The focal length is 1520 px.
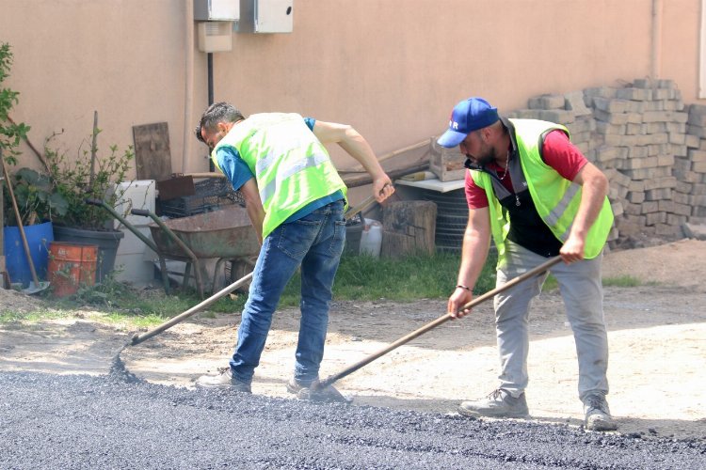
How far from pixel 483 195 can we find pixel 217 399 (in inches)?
61.4

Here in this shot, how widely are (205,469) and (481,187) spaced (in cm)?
209

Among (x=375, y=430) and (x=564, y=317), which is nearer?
(x=375, y=430)

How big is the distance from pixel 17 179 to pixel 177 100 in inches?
77.1

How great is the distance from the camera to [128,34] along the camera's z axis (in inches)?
509

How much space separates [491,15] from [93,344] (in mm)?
7970

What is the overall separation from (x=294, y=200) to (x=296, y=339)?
331cm

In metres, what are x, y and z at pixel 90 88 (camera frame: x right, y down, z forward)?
(-2.18, -1.22, 12.68)

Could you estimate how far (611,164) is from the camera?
650 inches

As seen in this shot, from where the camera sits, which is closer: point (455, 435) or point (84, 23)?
point (455, 435)

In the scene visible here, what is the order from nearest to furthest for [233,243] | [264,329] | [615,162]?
[264,329]
[233,243]
[615,162]

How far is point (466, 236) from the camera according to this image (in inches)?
286

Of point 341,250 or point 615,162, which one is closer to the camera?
point 341,250

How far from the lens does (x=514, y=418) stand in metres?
7.26

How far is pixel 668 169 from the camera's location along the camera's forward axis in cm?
1759

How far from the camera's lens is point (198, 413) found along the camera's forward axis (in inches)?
264

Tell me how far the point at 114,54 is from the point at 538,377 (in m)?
5.50

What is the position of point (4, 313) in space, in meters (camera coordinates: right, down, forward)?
(-2.39, 0.54, 10.42)

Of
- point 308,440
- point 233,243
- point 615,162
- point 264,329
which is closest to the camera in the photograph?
point 308,440

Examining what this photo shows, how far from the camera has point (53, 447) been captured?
237 inches

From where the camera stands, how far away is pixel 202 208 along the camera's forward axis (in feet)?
43.1

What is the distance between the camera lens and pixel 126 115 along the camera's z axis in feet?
42.7

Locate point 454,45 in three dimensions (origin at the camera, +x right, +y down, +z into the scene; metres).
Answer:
(1.06, -1.99, 16.01)
